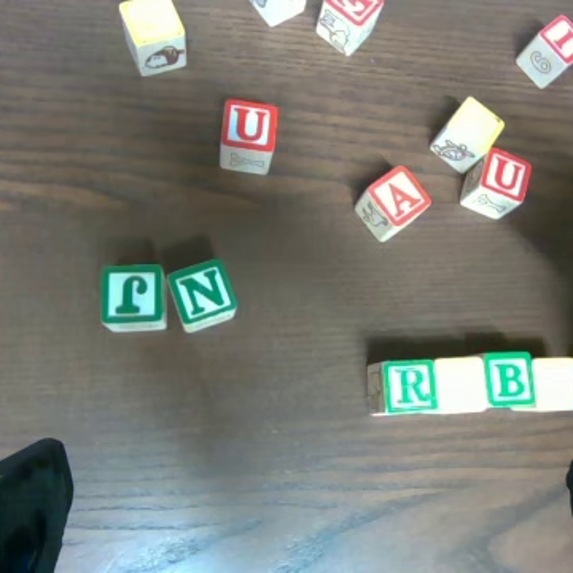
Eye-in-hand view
The green cube seen at 132,296 is roughly 3.1 centimeters across.
The green cube seen at 132,296 is at a depth of 26.2 centimeters.
